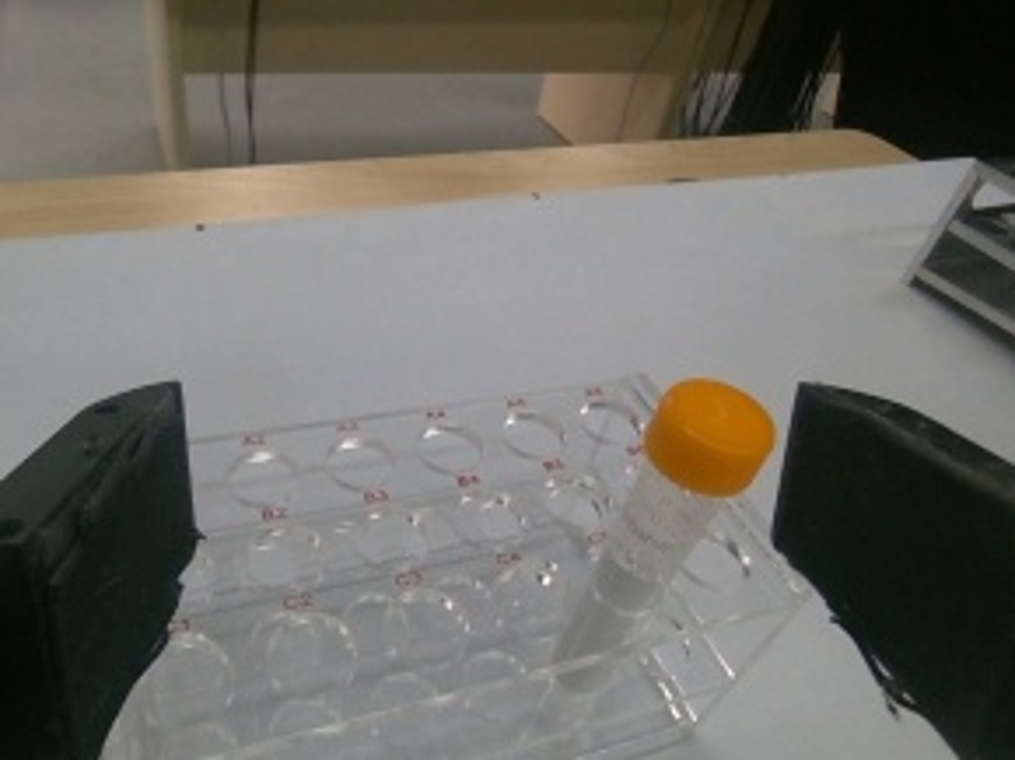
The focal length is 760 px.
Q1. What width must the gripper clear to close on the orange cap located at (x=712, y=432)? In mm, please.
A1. 19 mm.

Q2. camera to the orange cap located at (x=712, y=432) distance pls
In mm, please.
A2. 133 mm.

